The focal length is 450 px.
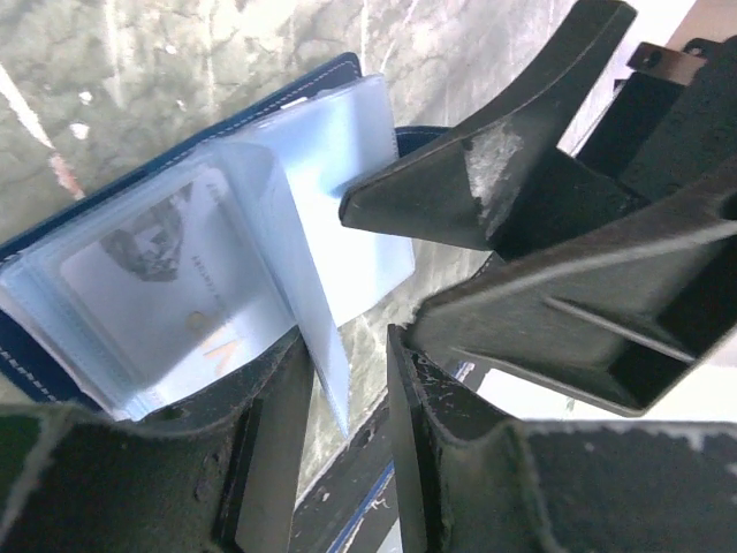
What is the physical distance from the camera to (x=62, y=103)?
113 millimetres

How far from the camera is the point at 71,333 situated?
0.120 metres

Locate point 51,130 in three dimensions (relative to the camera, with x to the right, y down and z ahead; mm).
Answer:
(-80, -37, 112)

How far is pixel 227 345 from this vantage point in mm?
161

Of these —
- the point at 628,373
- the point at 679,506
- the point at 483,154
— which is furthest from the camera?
the point at 483,154

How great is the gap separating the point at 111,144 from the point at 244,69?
0.171ft

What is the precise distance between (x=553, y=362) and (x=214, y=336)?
10.9cm

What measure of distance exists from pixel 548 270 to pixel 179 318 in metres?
0.110

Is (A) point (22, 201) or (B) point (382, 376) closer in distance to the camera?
(A) point (22, 201)

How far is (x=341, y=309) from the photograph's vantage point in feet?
0.641

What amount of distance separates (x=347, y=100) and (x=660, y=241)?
0.108 metres

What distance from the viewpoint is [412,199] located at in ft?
0.541

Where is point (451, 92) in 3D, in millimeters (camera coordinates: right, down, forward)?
(49, -107, 258)

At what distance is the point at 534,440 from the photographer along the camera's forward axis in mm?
36

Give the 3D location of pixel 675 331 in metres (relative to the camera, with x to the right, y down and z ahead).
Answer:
(0.088, 0.015, 0.127)

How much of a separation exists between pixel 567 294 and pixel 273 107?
0.117 m

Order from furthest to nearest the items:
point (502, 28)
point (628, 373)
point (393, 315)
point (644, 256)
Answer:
point (502, 28), point (393, 315), point (628, 373), point (644, 256)

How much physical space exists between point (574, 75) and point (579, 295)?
89 millimetres

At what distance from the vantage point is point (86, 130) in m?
0.119

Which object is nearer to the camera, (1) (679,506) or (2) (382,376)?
(1) (679,506)

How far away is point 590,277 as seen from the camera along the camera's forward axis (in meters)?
0.109

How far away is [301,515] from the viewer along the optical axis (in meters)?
0.238
